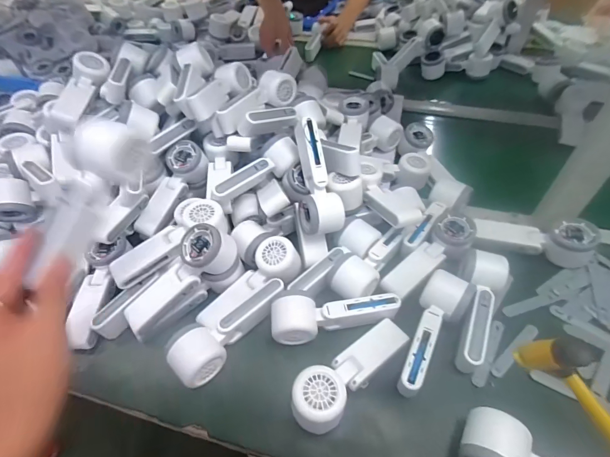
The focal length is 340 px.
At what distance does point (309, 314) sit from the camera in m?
0.429

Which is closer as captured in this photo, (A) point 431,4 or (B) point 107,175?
(B) point 107,175

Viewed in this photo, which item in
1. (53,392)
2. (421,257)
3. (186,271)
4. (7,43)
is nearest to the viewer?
(53,392)

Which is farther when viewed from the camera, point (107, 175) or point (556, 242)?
point (556, 242)

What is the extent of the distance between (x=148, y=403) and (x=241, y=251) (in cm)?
22.2

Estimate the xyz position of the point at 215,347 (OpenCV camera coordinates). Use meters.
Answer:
(-0.108, 0.144, 0.411)

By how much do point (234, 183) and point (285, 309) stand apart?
20.3cm

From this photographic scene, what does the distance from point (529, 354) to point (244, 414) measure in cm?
31.0

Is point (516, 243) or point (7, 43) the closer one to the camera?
point (516, 243)

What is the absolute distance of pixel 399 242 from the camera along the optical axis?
19.94 inches

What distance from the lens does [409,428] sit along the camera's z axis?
0.376m

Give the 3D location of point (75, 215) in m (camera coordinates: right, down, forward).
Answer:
(-0.206, -0.011, 0.305)

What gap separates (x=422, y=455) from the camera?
359 millimetres

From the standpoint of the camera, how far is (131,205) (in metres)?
0.536

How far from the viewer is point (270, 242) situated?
48.8cm

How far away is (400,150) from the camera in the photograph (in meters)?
0.677

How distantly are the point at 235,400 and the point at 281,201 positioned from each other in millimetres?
263

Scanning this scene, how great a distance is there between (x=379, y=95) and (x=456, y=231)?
0.356 m

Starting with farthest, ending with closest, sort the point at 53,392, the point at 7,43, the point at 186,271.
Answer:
the point at 7,43 → the point at 186,271 → the point at 53,392

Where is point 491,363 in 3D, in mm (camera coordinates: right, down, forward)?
(231, 168, 420)

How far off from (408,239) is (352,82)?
0.768 metres

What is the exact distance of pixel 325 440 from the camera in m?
0.383

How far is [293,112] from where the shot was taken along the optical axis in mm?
575
